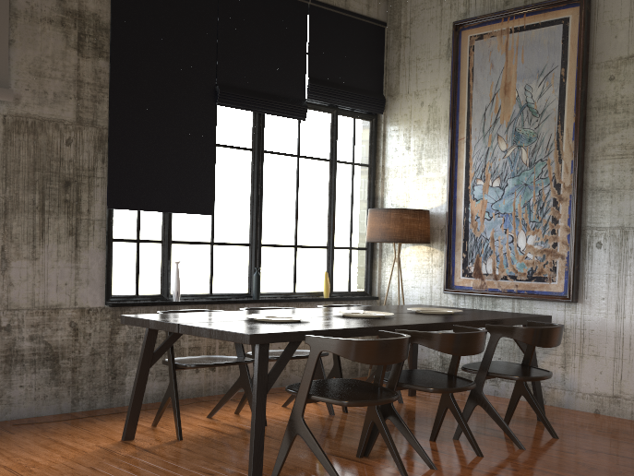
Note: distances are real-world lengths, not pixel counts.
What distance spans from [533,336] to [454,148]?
3.51 metres

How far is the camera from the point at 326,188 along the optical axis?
9.78 metres

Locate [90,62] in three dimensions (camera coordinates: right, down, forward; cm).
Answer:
(-206, -160, 755)

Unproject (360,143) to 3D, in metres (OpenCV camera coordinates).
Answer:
(0.53, -1.16, 10.19)

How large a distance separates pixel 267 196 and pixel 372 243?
1.78 meters

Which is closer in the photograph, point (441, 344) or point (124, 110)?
point (441, 344)

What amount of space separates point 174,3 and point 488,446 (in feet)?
16.9

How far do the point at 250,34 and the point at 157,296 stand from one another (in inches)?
117

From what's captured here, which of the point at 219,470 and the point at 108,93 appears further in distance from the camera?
the point at 108,93

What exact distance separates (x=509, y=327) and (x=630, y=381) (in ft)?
6.88

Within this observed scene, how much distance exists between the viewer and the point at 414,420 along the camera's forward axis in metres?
7.55

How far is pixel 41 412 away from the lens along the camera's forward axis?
722 cm

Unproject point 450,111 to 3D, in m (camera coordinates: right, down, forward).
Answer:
(1.53, -1.44, 9.46)

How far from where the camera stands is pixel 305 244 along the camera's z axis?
9.56 m

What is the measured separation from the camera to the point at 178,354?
822 cm

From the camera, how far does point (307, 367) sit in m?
5.38

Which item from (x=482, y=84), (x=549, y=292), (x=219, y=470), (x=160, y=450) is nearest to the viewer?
(x=219, y=470)

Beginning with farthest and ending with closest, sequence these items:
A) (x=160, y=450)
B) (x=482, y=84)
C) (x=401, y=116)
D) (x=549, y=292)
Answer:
1. (x=401, y=116)
2. (x=482, y=84)
3. (x=549, y=292)
4. (x=160, y=450)

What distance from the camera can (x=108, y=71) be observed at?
7.67 meters

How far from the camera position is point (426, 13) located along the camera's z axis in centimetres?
993

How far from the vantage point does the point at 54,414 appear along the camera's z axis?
730 cm

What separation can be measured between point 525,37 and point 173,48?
3713 millimetres
